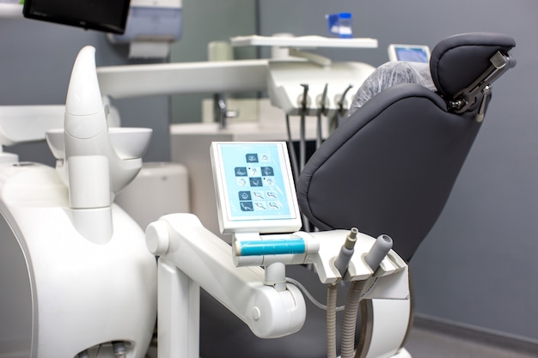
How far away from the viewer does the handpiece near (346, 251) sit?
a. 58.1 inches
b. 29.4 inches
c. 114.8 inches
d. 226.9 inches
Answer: a
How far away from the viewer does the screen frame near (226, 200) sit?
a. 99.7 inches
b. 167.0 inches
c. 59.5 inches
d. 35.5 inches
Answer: c
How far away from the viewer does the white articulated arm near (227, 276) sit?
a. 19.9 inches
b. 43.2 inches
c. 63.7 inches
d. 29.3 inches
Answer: c
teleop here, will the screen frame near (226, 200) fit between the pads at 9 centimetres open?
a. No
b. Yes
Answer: a
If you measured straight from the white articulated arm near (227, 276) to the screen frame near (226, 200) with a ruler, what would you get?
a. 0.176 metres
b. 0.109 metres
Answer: a
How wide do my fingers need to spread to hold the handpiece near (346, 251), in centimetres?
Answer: 2.1 centimetres
